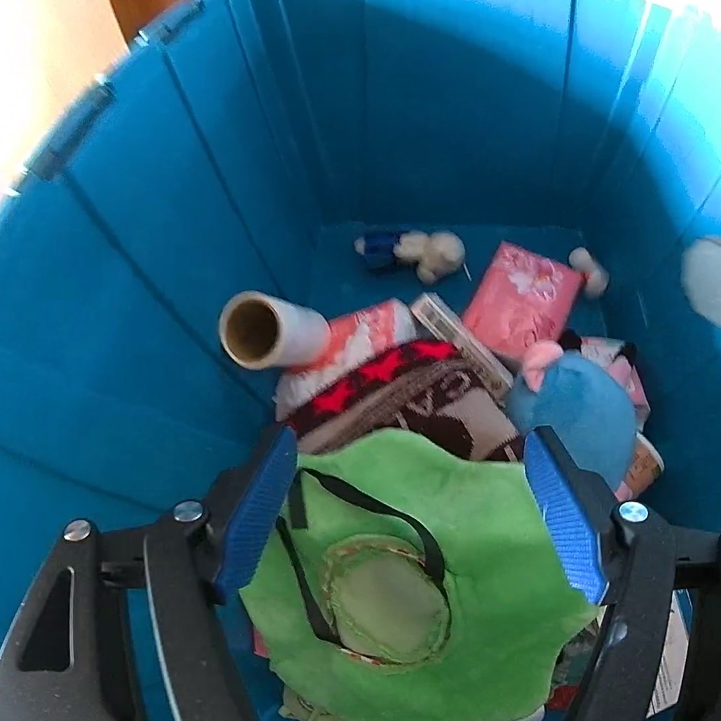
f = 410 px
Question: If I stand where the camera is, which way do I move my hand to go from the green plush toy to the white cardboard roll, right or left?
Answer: left

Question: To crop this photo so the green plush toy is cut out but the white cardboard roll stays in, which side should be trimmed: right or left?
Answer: right

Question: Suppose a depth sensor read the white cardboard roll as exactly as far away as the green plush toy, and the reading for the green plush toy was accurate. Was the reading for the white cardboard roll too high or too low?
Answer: too low

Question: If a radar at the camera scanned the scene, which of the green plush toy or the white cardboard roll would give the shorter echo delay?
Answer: the green plush toy

